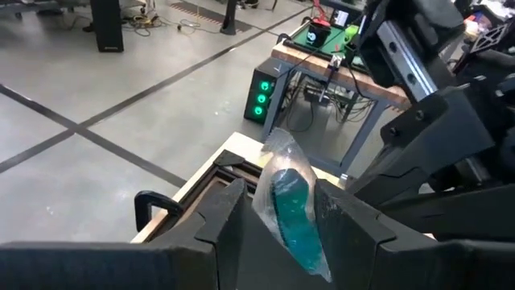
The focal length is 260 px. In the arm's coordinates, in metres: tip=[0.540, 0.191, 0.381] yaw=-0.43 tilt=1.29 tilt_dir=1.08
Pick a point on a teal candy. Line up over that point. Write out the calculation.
Teal candy: at (291, 210)
Going straight down, the gripper lands at: (283, 192)
Offset right in the image ≈ 0.003 m
Offset up in the image ≈ -0.010 m
Image right, in the arm's axes = (cos(yaw), sin(yaw)) = (cos(-0.43), sin(-0.43)) = (0.909, -0.417)
Image up, in the arm's axes = (-sin(yaw), cos(yaw)) = (0.417, 0.909)
Move = offset right · image right + offset up · image up = 0.003 · (0.909, -0.417) + (-0.010) · (0.417, 0.909) = (-0.001, -0.010) m
New position = tip + move = (0.540, 0.191) + (-0.001, -0.010) = (0.539, 0.181) m
Distance to move = √((-0.001)² + (-0.010)²) = 0.010 m
Lined up to begin with (within 0.02 m)? 0.010 < 0.02, so yes
